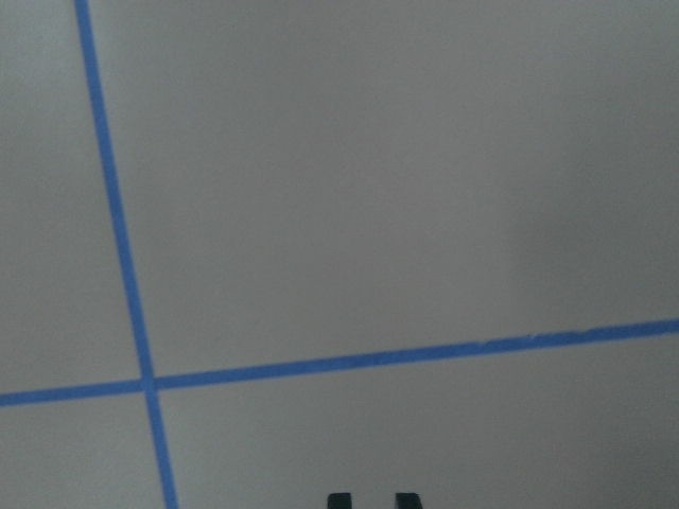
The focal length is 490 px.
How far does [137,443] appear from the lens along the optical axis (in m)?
0.342

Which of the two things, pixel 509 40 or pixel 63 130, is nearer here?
pixel 509 40

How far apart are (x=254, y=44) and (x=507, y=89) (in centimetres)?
16.0

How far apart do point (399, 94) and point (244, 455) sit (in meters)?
0.259

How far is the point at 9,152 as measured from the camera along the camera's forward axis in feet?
1.083

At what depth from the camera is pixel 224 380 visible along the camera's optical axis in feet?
1.090

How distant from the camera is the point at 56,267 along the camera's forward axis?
1.097 feet

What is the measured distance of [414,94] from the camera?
0.305 metres

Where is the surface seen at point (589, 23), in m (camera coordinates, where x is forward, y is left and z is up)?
(0.293, -0.149, 0.139)

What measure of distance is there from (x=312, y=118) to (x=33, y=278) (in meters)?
0.219

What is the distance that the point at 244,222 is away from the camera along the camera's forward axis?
1.051ft

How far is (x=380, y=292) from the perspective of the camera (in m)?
0.317

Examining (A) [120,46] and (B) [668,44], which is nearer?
(B) [668,44]

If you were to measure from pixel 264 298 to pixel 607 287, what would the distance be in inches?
8.50

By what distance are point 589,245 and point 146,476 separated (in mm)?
333

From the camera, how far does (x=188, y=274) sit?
1.072 ft

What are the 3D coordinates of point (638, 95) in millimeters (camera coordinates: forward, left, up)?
(294, -178, 97)

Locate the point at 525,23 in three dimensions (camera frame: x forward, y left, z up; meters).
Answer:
(0.296, -0.112, 0.141)

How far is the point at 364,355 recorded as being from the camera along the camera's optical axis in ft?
1.058

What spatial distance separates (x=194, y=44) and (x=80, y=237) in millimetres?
148
